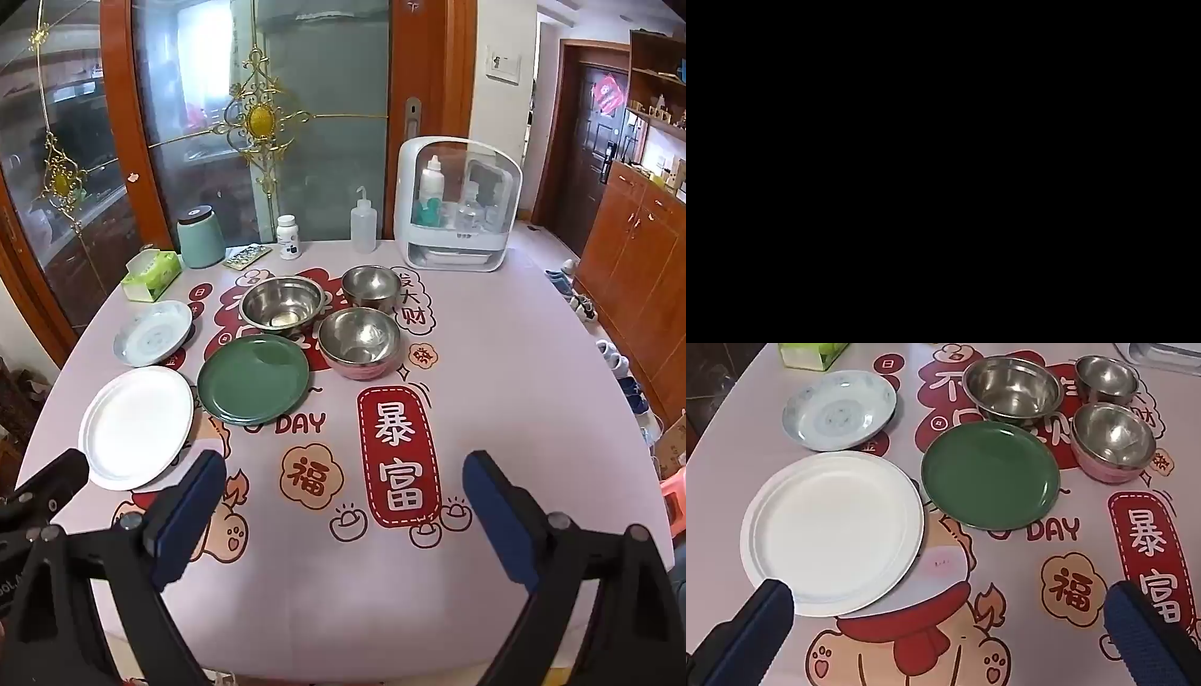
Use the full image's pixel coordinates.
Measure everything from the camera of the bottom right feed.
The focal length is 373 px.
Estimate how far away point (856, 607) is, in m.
0.353
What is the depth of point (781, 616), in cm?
9.6
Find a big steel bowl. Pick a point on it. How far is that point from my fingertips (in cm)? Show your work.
Where the fingertips would meet: at (944, 575), depth ≈ 13.1 cm
Big steel bowl: at (1012, 387), depth ≈ 57.5 cm
Ahead = object depth - fingertip depth = 57.5 - 13.1 = 44.4 cm
Right of the fingertips ≈ 10.9 cm
Down from the fingertips ≈ -17.9 cm
Total distance = sqrt(ahead^2 + right^2 + down^2) = sqrt(44.4^2 + 10.9^2 + (-17.9)^2) = 49.1 cm
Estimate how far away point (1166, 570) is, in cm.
39.3
